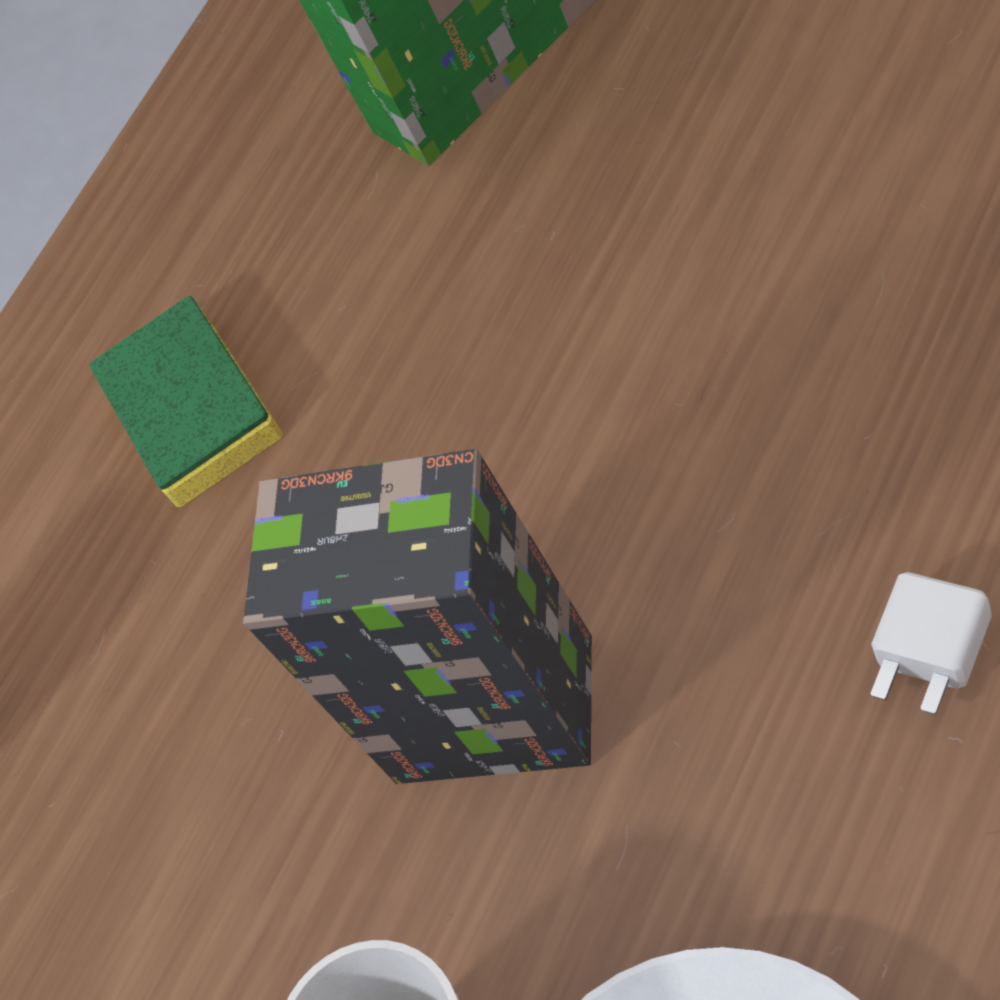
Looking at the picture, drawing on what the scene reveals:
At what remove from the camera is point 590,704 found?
2.737 ft

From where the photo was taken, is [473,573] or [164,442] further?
[164,442]

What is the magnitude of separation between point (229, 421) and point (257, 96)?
0.258m

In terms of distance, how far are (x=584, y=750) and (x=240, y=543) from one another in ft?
0.769

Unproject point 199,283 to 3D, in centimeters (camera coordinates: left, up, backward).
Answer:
(17.2, 12.4, -105.1)

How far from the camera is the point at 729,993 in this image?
2.408 ft

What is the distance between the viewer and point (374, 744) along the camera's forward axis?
0.808 metres

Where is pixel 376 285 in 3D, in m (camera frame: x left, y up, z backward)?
(0.068, 0.117, -1.008)

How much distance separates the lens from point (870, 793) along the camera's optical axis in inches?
30.48

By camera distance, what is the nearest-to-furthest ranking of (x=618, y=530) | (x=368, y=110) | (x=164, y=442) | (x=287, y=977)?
(x=287, y=977) → (x=618, y=530) → (x=164, y=442) → (x=368, y=110)

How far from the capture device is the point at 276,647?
2.389 ft

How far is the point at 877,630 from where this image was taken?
2.581 feet

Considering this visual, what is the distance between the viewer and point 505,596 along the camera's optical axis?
728mm

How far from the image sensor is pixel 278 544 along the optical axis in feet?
2.376

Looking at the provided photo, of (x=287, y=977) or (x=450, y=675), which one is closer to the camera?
(x=450, y=675)

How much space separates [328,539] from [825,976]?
258 millimetres

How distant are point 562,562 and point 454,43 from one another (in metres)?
0.310
